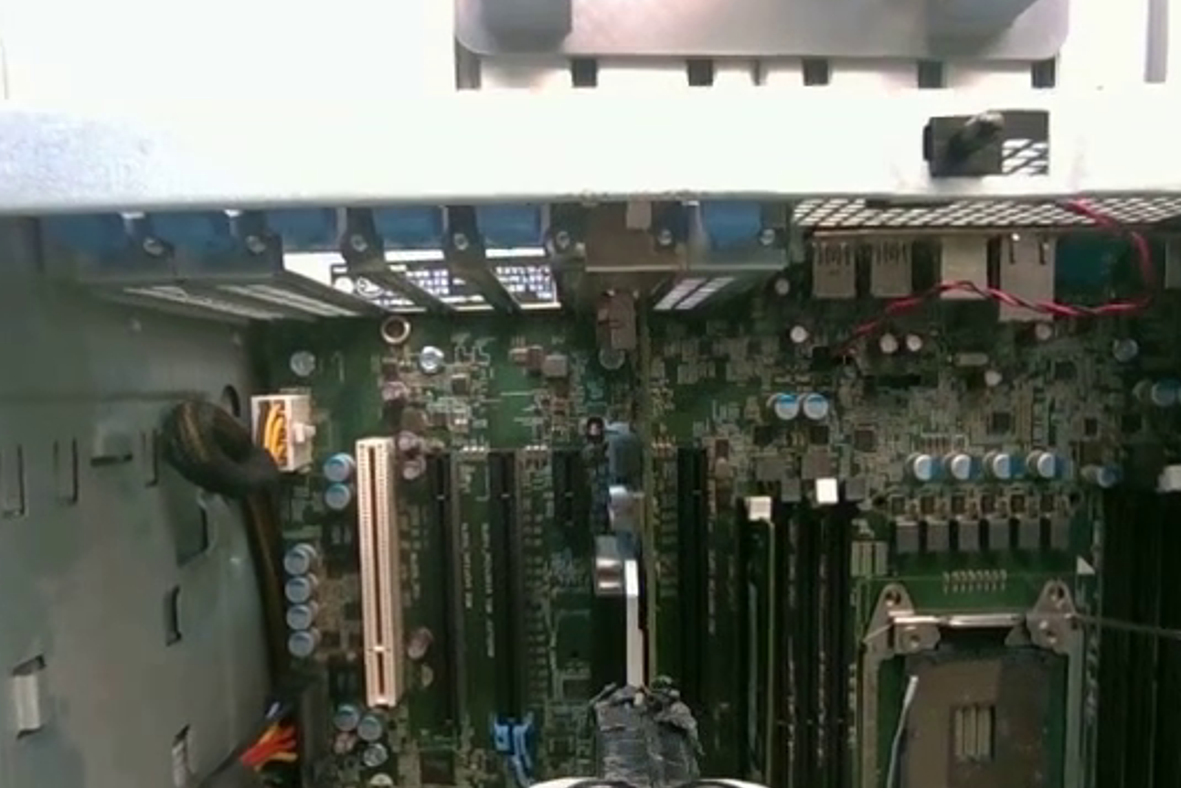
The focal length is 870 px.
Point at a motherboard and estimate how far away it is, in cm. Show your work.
Position in the image: (800, 513)
Edge pixels: (283, 527), (1173, 540)
Size in the image = √((1173 - 283)² + (540 - 527)²) = 890 px
True size ≈ 29.8 cm
Distance from the camera = focal length × true size / size in the image = 870 × 29.8 / 890 = 29.1 cm
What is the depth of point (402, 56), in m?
0.29
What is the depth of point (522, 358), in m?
0.28
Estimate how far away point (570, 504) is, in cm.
28.0
